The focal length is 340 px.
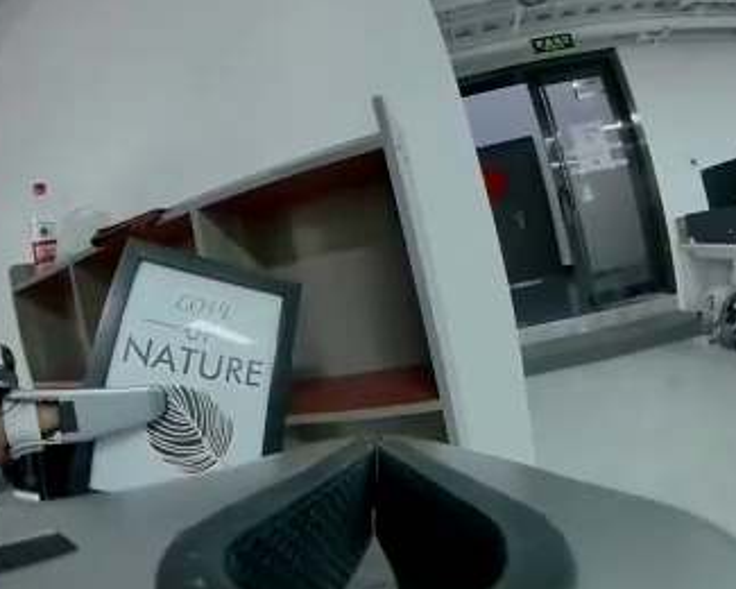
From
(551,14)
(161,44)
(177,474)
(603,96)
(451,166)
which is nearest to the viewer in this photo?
(177,474)

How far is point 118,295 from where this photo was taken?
0.227 metres

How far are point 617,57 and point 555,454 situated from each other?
3.616 meters

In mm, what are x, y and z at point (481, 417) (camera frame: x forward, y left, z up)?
(457, -159, -175)

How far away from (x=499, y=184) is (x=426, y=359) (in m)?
3.236

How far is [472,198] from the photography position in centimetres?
43.7

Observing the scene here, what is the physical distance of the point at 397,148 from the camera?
336mm

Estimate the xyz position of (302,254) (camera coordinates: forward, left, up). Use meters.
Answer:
(0.510, 0.100, 0.060)

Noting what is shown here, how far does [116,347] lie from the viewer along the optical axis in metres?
0.216

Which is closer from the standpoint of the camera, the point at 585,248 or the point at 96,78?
the point at 96,78

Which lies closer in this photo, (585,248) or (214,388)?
(214,388)

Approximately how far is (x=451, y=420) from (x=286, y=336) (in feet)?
0.647

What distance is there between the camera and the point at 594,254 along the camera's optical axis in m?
2.942

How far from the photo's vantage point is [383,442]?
4.03 inches

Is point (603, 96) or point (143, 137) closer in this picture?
point (143, 137)

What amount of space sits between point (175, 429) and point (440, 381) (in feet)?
0.820

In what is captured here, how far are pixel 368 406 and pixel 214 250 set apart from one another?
0.276 meters

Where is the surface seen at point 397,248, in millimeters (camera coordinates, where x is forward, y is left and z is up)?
(474, -41, 65)

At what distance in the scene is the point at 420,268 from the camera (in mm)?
341

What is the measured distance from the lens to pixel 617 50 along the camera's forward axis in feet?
8.098

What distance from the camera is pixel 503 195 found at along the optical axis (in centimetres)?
321.7

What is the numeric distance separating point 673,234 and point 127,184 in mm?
3920

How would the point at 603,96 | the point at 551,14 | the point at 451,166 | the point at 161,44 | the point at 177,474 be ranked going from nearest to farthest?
the point at 177,474, the point at 451,166, the point at 161,44, the point at 551,14, the point at 603,96
